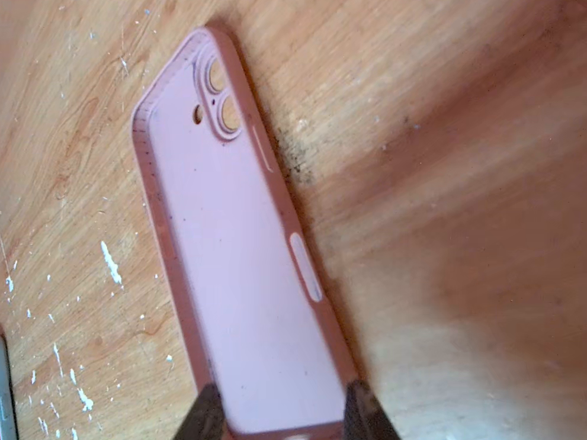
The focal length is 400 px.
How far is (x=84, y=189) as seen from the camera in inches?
9.52

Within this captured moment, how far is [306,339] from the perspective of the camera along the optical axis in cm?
14.2

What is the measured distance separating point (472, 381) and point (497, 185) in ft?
0.160

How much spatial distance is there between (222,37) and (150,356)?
0.149 m

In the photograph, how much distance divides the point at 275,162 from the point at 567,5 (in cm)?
9.2

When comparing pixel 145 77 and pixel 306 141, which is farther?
pixel 145 77

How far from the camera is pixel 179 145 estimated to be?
0.177m

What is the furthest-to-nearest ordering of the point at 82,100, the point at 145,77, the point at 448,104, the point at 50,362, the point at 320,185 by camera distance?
the point at 50,362 > the point at 82,100 > the point at 145,77 > the point at 320,185 > the point at 448,104

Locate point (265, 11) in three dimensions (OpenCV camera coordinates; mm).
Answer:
(-11, -74, 143)

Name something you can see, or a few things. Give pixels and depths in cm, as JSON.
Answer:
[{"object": "pink phone case", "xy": [246, 249], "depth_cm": 15.6}]

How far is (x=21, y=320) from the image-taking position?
0.324 metres

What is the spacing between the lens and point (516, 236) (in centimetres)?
10.0

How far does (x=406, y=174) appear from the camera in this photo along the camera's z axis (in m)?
0.116

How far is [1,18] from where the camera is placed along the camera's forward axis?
1.048 ft

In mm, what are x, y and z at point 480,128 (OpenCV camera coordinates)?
(48, -23, 103)

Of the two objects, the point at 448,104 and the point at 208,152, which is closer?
the point at 448,104

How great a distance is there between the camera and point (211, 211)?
0.548 ft
